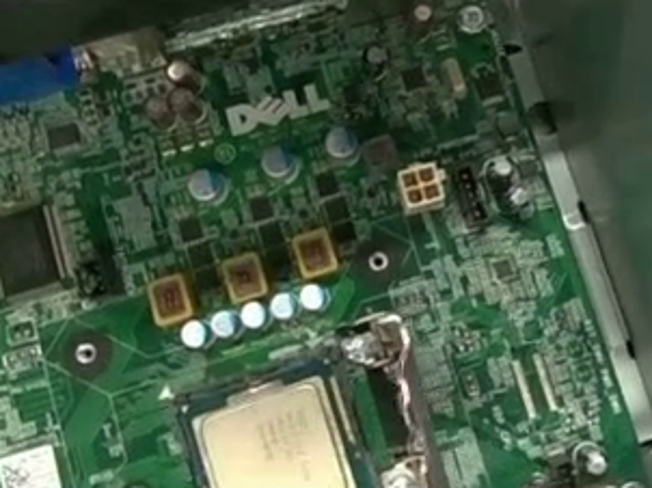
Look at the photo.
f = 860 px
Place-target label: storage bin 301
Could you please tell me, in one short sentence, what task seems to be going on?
It looks like the inside of a computer is being inspected or worked on, though no action is plainly visible.

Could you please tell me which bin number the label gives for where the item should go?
Storage bin 301

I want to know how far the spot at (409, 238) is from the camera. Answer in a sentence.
The depth of the spot at (409, 238) is 8.8in.

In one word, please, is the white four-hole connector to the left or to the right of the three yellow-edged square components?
Right

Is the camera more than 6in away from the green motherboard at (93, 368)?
yes

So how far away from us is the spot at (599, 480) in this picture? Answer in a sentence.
In camera coordinates, the spot at (599, 480) has a depth of 8.4in.

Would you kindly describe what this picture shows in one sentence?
The picture shows a close-up of a green circuit board with a metal-topped processor, rows of round silver components, three yellow-edged square parts and a white four-hole connector.

